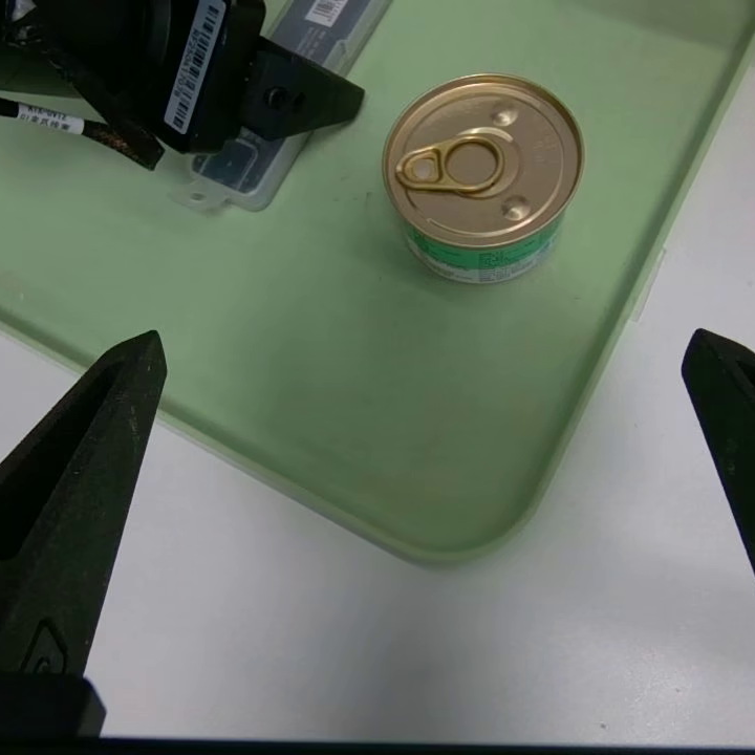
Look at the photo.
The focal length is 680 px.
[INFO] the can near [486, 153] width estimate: 6.4 cm
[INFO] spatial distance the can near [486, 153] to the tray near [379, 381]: 8.7 cm
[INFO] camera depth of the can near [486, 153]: 23.0 cm
